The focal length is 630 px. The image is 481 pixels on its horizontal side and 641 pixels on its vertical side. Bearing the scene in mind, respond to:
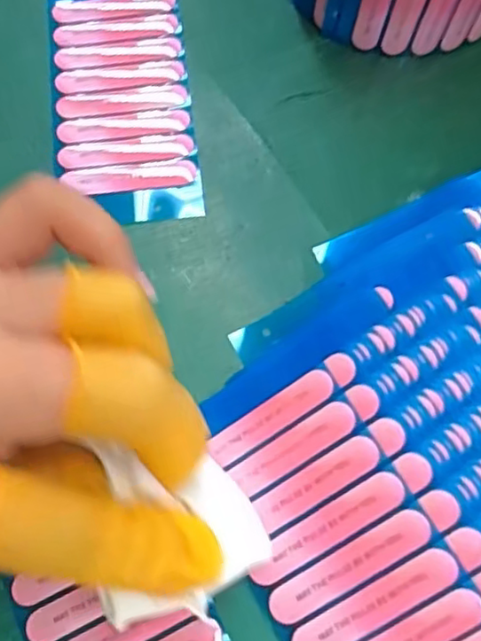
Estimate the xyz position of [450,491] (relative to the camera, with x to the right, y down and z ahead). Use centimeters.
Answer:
(5.8, 4.7, 18.2)

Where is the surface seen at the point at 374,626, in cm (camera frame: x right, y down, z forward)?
(3.6, 8.4, 18.1)

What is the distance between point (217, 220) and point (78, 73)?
0.284 feet

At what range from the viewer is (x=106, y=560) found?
5.63 inches

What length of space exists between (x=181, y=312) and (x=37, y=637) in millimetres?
109

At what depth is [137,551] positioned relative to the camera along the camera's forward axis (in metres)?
0.15

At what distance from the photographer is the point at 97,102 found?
24.5cm

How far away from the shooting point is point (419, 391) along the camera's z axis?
0.19 metres

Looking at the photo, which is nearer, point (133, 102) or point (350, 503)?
point (350, 503)

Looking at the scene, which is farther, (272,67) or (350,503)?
(272,67)

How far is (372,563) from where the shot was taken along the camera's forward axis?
183 millimetres

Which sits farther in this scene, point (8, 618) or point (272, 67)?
point (272, 67)

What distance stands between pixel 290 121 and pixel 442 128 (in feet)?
0.19

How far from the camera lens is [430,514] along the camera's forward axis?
0.18 m

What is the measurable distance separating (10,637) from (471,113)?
0.24m

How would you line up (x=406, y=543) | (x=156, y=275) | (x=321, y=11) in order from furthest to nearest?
1. (x=321, y=11)
2. (x=156, y=275)
3. (x=406, y=543)

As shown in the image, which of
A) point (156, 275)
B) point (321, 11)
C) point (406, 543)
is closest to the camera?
point (406, 543)

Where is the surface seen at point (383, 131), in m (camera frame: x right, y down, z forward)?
(0.056, -0.074, 0.247)

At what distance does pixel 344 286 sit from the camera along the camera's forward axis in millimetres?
214

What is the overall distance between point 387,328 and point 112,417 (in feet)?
0.32

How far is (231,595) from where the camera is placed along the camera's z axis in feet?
0.63

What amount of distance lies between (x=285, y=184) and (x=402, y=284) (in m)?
0.06

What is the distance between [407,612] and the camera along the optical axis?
0.18 meters
